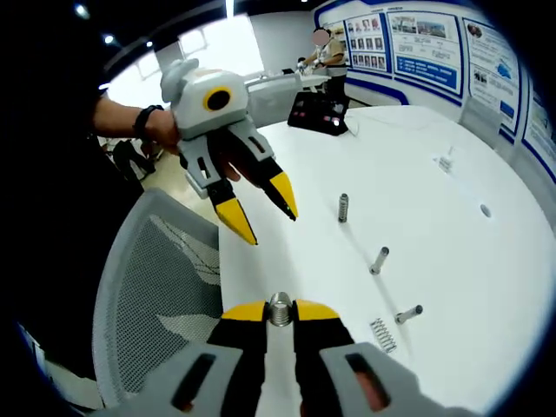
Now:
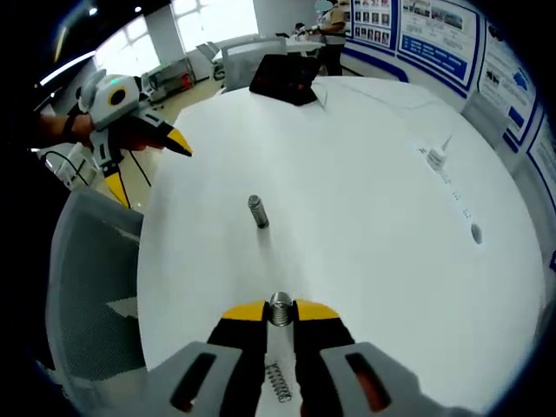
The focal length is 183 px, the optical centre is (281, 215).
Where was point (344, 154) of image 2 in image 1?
[382, 169]
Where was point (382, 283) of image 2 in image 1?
[431, 249]
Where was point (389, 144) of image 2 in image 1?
[411, 159]
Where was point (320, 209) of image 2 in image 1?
[378, 207]
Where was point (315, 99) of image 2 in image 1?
[347, 129]
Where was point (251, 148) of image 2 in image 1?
[311, 169]
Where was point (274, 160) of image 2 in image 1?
[334, 176]
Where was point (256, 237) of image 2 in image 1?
[339, 229]
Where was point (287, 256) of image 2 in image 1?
[365, 239]
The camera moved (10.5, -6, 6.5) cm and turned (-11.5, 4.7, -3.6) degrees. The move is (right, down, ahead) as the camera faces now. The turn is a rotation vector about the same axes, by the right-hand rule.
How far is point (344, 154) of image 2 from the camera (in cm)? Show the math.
In image 1: (382, 169)
Lens distortion: too large to triangulate
Depth by eye ≈ 29.8 cm
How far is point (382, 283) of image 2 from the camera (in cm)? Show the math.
In image 1: (431, 249)
Lens distortion: too large to triangulate
Depth by eye ≈ 18.6 cm
